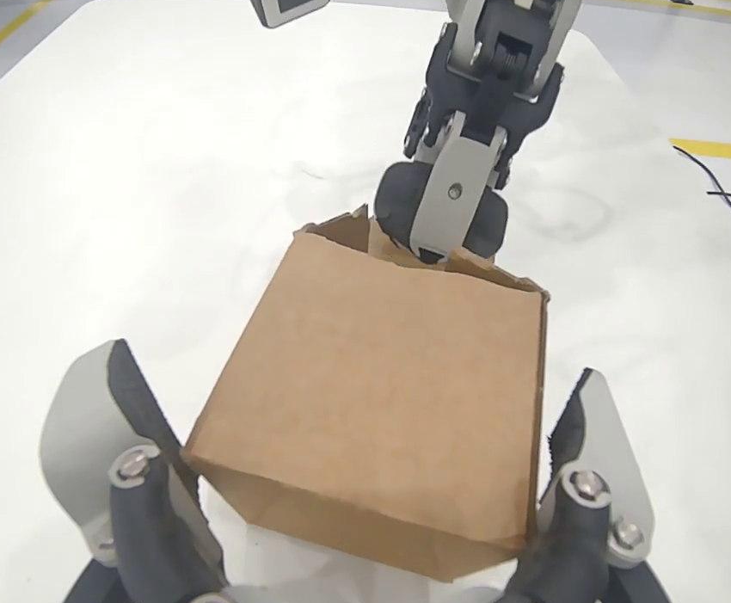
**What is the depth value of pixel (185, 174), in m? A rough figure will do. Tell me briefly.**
The estimated depth of pixel (185, 174) from the camera is 0.29 m.

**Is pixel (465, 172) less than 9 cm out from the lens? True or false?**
false

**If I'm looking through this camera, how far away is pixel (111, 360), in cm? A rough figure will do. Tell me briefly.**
In this image, the depth of pixel (111, 360) is roughly 9 cm.

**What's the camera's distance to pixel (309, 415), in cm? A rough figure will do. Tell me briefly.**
The distance between the lens and pixel (309, 415) is 10 cm.

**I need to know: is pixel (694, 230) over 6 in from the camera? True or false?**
true

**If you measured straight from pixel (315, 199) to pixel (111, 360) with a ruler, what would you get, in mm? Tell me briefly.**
The estimated distance from pixel (111, 360) to pixel (315, 199) is 205 mm.

